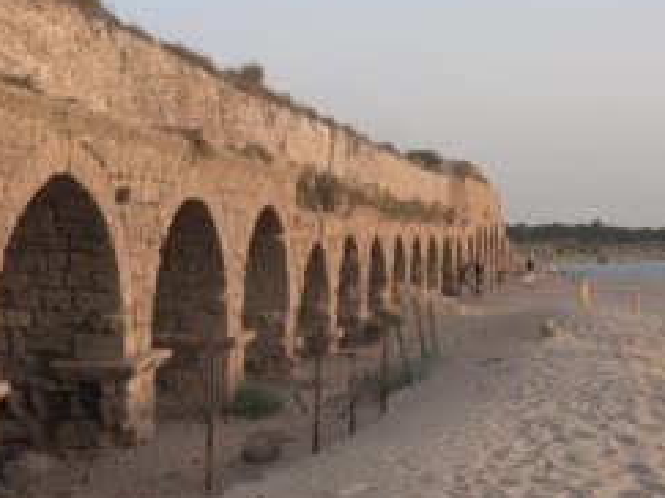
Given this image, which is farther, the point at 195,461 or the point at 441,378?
the point at 441,378

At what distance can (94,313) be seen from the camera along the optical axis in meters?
9.24

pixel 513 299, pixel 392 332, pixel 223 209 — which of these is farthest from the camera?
pixel 513 299

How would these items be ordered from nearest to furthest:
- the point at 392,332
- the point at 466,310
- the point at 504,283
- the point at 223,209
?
the point at 223,209 → the point at 392,332 → the point at 466,310 → the point at 504,283

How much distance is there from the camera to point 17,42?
26.4 ft

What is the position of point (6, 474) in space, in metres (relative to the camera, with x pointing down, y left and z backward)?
(1.69, 2.44, -8.60)

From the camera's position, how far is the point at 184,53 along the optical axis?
493 inches

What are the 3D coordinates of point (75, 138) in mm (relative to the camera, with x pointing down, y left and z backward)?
(-802, 1863, -8251)

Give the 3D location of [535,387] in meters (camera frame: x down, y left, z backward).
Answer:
(1.37, -2.01, -11.60)

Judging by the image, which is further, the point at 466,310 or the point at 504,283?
the point at 504,283

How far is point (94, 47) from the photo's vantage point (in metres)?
9.41

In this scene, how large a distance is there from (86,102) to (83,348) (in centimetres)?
199

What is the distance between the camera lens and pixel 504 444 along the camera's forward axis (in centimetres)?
851

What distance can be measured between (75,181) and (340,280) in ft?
34.9

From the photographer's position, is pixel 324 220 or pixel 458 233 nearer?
pixel 324 220

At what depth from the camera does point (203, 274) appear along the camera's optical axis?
465 inches

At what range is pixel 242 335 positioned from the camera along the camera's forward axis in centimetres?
1234

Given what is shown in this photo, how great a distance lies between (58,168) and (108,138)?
902 mm

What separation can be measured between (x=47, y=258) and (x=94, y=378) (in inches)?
41.1

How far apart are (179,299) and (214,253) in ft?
2.21

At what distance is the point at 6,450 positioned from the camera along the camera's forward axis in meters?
9.42

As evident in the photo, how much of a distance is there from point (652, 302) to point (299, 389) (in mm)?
23019

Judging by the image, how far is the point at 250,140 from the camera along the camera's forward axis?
540 inches
